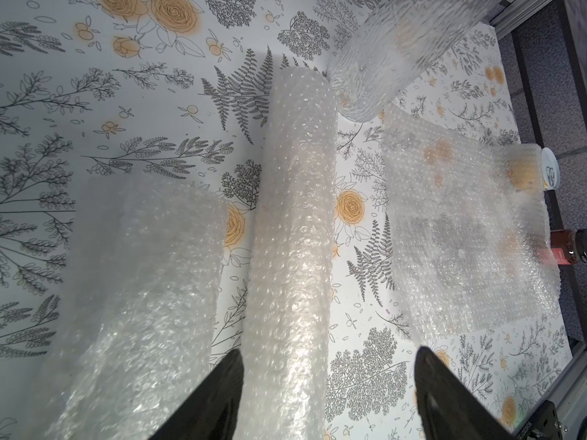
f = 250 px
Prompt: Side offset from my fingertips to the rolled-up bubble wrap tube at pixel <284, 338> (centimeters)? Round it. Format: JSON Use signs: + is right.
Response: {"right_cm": -3}

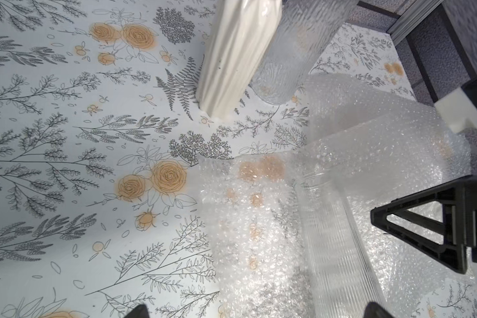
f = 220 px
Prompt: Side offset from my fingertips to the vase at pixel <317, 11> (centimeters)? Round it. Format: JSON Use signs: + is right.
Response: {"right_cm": 7}

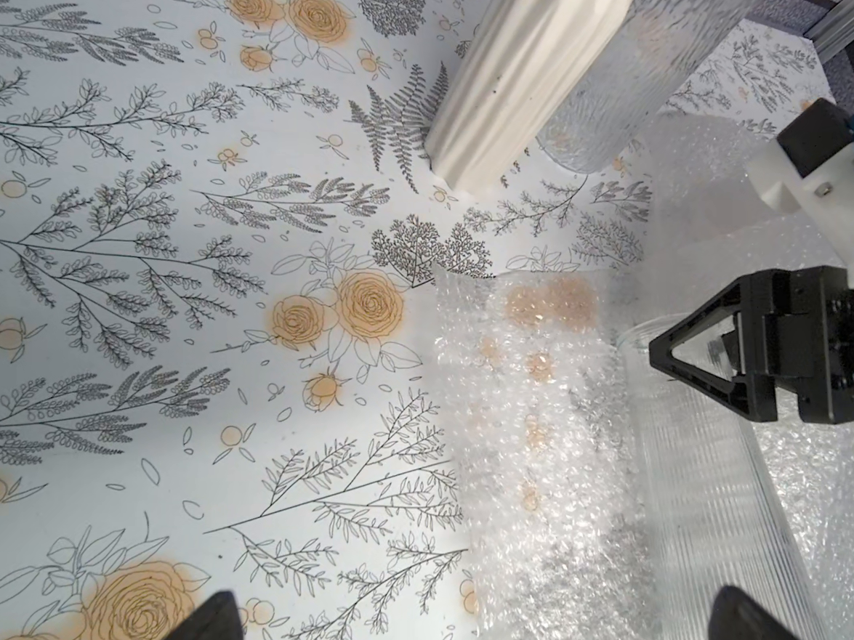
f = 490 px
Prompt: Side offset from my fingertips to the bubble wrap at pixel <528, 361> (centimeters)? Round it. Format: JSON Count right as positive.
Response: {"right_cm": 4}

